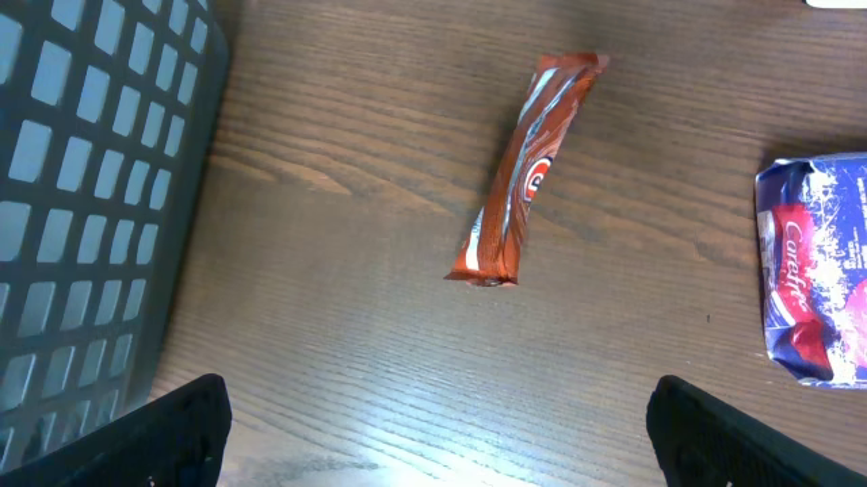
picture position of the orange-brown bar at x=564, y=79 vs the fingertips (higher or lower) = higher
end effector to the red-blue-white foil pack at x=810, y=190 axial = 182 mm
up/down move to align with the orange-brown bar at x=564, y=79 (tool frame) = up by 44 mm
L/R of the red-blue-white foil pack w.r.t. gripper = right
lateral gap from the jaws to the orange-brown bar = right by 84 mm
